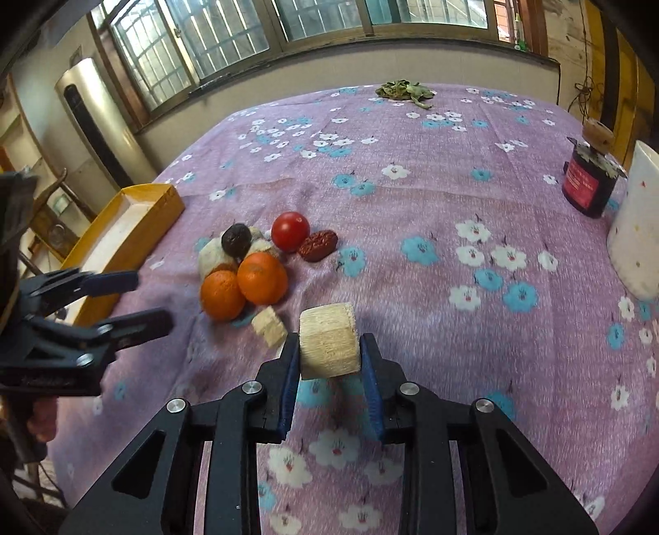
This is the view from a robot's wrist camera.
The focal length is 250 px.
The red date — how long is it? around 2.9cm
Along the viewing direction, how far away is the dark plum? around 17.4cm
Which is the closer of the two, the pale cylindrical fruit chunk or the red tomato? the pale cylindrical fruit chunk
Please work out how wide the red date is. around 2.0cm
